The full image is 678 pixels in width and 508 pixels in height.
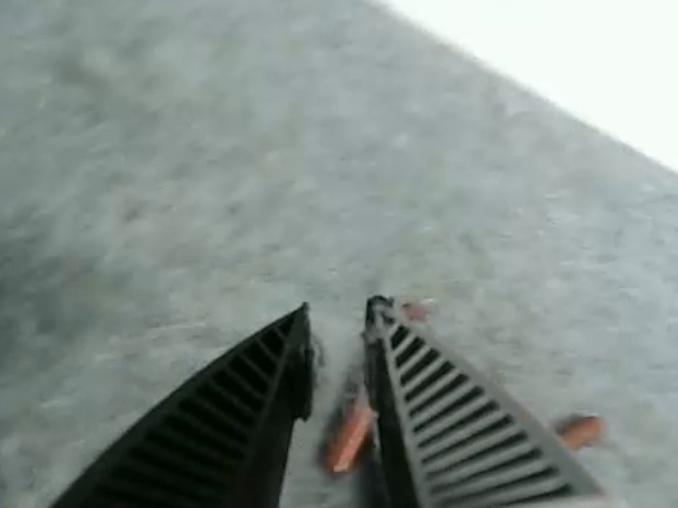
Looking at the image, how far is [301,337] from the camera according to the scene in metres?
0.12

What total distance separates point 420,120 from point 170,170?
15.7cm

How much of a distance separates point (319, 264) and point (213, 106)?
90mm

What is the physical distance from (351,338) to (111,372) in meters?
0.09

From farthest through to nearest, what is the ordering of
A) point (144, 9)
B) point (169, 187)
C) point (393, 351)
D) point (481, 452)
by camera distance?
point (144, 9) > point (169, 187) > point (393, 351) > point (481, 452)

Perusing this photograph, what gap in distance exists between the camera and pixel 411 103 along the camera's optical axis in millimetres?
384

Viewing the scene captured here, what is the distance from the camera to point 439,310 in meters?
0.30

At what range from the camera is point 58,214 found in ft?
0.80

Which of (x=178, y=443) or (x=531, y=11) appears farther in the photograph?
(x=531, y=11)

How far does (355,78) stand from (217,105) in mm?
94

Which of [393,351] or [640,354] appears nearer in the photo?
[393,351]

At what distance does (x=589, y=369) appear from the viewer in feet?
1.06

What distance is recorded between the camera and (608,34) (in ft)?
1.41

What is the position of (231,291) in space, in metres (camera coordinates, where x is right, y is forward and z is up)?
(-0.040, 0.257, -0.014)

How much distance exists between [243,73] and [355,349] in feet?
0.50

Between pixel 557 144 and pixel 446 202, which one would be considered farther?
pixel 557 144

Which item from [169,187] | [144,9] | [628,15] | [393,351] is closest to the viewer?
[393,351]

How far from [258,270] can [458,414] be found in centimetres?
17.8

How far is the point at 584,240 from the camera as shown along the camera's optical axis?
15.15 inches

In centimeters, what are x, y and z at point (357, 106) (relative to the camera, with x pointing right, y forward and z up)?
(1.0, 35.9, 7.8)

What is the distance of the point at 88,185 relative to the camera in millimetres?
256

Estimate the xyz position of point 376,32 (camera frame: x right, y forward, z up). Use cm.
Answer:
(2.3, 41.2, 13.4)

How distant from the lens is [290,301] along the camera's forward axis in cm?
26.7
